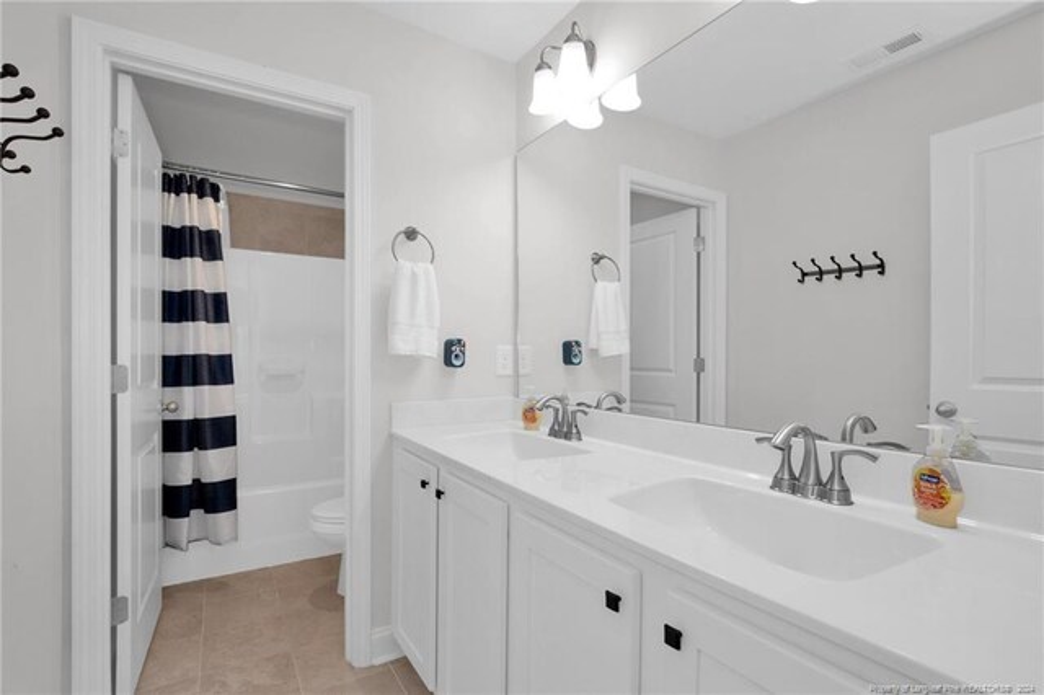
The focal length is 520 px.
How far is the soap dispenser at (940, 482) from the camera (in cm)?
88.5
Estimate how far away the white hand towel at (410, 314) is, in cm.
186.6
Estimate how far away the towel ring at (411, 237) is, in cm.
193.0
